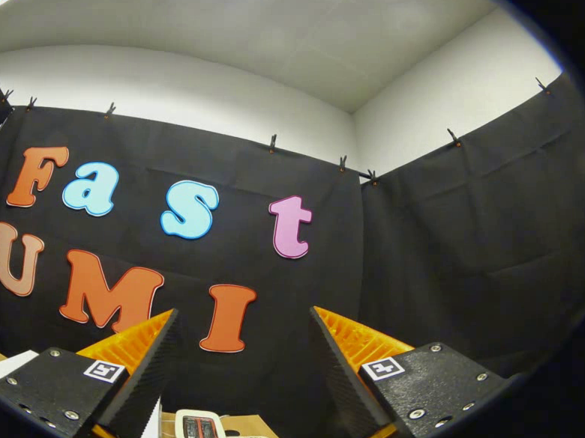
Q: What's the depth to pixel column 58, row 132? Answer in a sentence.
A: In this image, the depth of pixel column 58, row 132 is roughly 63.4 centimeters.
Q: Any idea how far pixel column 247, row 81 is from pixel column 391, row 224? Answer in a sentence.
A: Pixel column 391, row 224 lies at a distance from pixel column 247, row 81 of about 201.2 centimeters.
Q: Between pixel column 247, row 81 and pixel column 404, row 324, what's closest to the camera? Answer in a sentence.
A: Looking at pixel column 247, row 81 and pixel column 404, row 324, the camera sits closer to pixel column 404, row 324.
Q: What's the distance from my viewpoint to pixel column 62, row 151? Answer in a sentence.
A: The camera sees pixel column 62, row 151 at a depth of 62.7 centimeters.
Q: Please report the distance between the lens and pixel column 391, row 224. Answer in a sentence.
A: Pixel column 391, row 224 lies at roughly 103.0 centimeters from the camera.
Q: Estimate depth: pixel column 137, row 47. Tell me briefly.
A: Pixel column 137, row 47 is at a depth of 156.8 centimeters.
